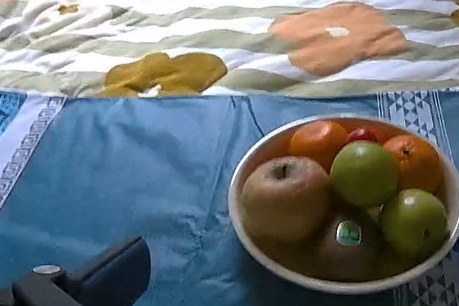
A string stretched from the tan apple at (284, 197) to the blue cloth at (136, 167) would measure 7.8 in.
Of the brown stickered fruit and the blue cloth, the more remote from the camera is the blue cloth.
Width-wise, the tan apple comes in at 2.9 in.
